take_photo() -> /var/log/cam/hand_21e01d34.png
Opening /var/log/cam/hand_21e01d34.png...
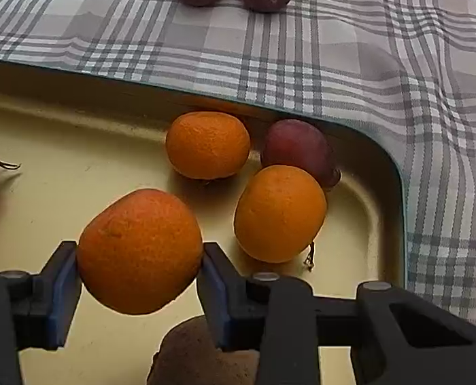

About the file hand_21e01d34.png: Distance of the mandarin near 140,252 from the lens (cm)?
I'd estimate 12.2 centimetres.
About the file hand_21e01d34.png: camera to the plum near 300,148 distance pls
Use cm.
About 24.7 centimetres from the camera.
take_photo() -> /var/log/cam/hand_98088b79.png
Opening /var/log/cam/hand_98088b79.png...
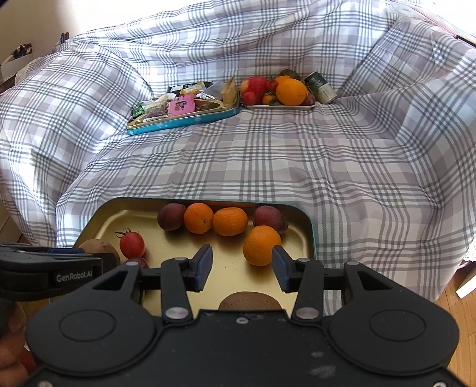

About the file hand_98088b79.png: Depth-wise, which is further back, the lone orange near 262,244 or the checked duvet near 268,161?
Looks like the checked duvet.
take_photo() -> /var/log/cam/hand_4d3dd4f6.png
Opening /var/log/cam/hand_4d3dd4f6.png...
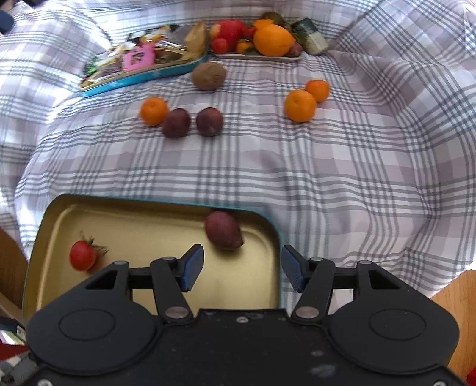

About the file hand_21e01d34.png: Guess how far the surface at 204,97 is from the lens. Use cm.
Roughly 26.7 centimetres.
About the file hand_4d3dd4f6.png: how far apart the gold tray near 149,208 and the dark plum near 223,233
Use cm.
It's about 9.4 centimetres.
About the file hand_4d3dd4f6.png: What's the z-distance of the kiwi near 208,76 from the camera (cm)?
That's 30.3 centimetres.
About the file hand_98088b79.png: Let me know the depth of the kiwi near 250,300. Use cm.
17.2 centimetres or so.
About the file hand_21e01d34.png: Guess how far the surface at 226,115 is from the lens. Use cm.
26.0 centimetres, roughly.
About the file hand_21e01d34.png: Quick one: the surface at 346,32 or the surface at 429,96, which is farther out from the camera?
The more distant is the surface at 346,32.
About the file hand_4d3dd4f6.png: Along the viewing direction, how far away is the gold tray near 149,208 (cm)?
23.5 centimetres from the camera.
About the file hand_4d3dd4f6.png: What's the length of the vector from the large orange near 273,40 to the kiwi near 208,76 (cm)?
The distance is about 14.4 centimetres.
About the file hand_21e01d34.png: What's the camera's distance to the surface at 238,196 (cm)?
I'd say 26.4 centimetres.
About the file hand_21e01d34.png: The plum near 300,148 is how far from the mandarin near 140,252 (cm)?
Straight line: 14.2 centimetres.
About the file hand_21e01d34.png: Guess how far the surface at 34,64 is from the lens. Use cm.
Estimated at 29.1 centimetres.
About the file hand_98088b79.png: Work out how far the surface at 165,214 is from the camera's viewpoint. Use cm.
Maybe 27.6 centimetres.
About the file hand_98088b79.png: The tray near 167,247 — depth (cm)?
Depth: 27.4 centimetres.
